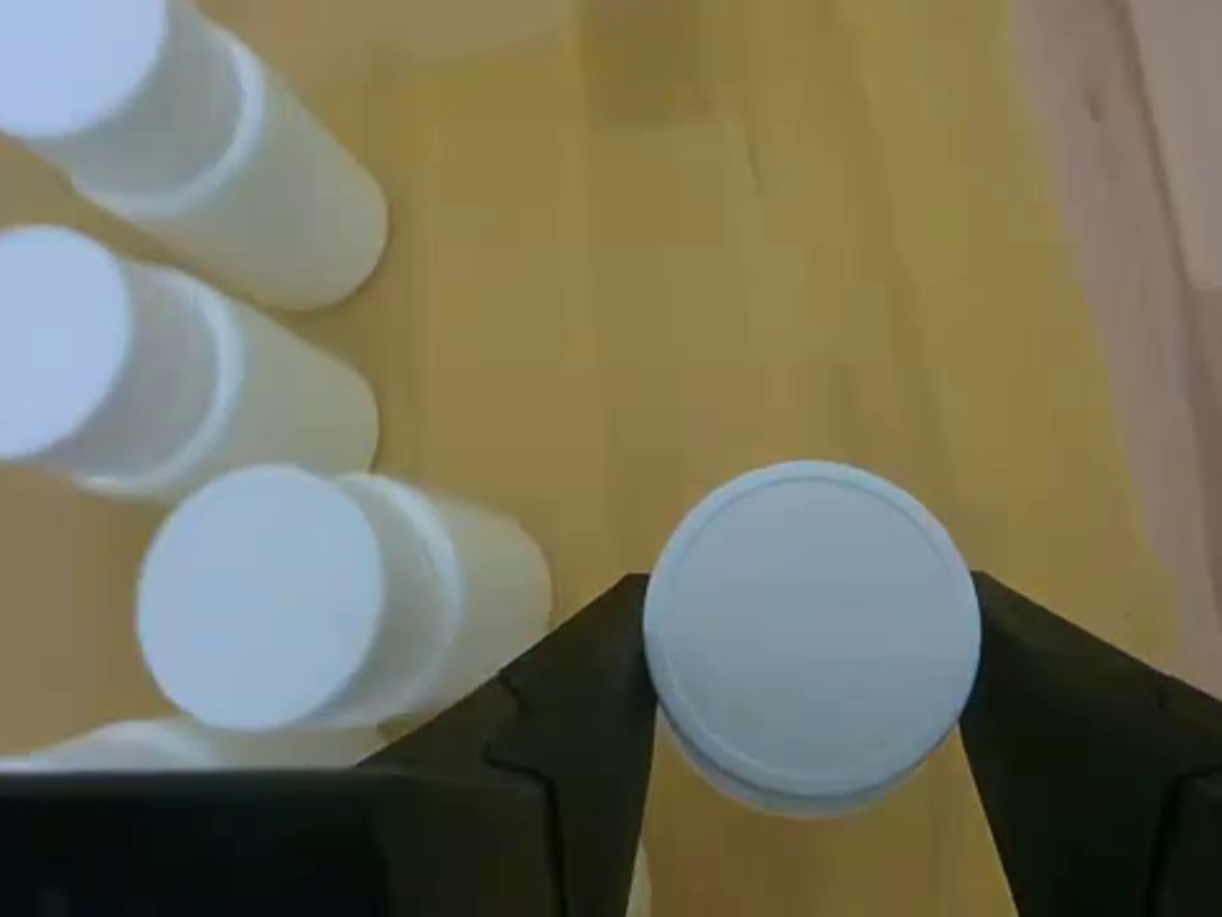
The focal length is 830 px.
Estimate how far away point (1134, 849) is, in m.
0.07
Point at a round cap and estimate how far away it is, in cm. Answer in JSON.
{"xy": [810, 607], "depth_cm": 8.7}
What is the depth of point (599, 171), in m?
0.20
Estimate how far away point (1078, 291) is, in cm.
18.2
